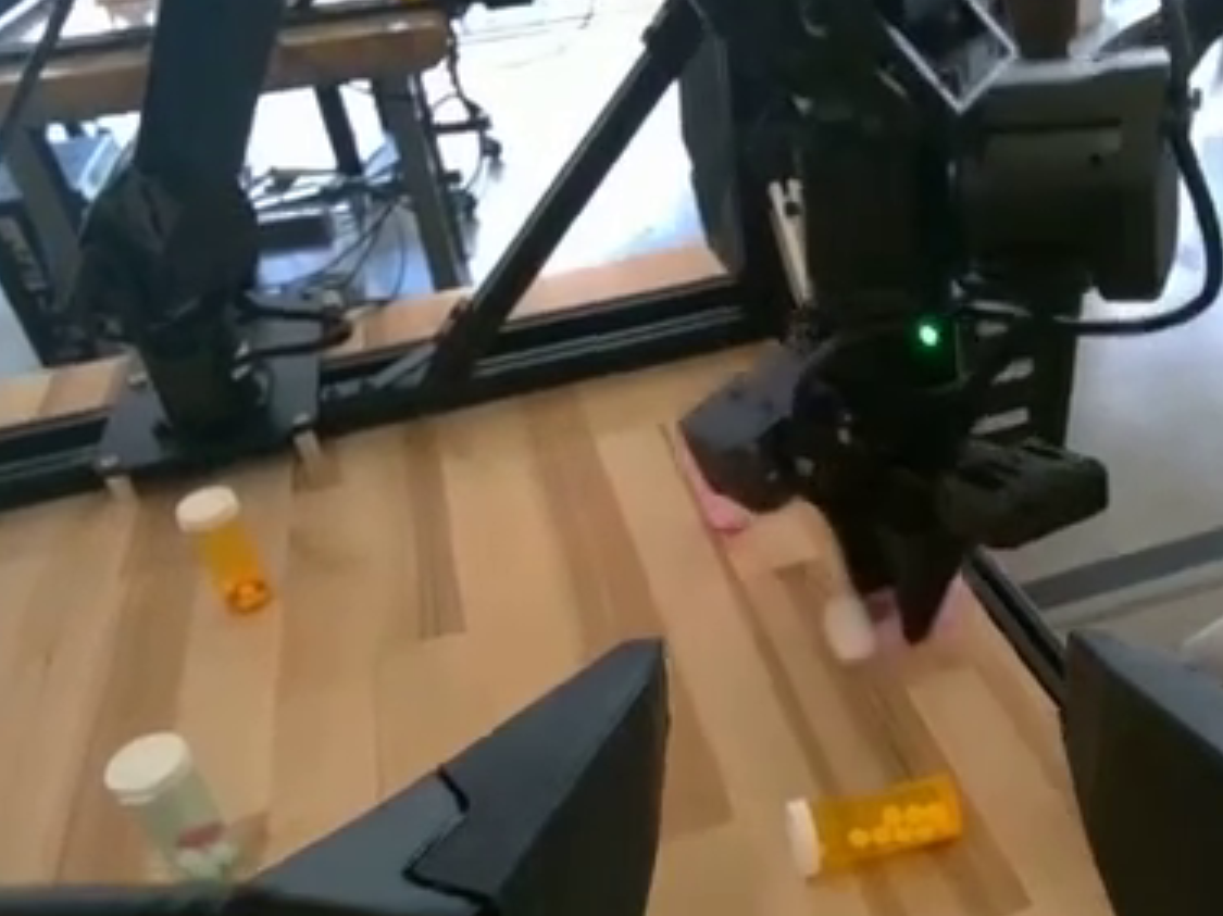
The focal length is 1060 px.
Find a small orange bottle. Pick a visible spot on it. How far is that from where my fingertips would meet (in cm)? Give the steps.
Where the fingertips would meet: at (862, 684), depth ~ 11.0 cm
Small orange bottle: at (859, 829), depth ~ 38.6 cm
Forward = object depth - fingertip depth = 38.6 - 11.0 = 27.6 cm
Right of the fingertips ~ 2.5 cm
Down from the fingertips ~ 10.2 cm
Total distance = sqrt(forward**2 + right**2 + down**2) = sqrt(27.6**2 + 2.5**2 + 10.2**2) = 29.5 cm
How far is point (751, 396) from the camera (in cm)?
39.8
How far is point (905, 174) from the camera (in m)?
0.349
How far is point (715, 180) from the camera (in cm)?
69.2
